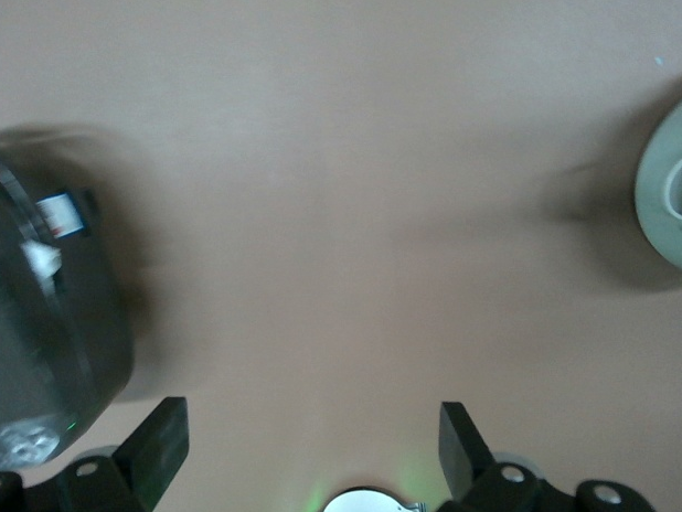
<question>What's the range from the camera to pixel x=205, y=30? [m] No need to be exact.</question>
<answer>0.50 metres</answer>
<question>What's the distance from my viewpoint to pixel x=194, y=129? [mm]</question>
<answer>534 millimetres</answer>
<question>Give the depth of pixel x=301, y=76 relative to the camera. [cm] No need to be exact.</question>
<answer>51 centimetres</answer>
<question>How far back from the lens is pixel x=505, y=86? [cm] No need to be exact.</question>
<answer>51 centimetres</answer>
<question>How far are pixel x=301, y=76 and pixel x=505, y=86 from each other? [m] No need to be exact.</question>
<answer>0.24 metres</answer>
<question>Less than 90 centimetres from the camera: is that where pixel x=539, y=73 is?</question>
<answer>Yep</answer>
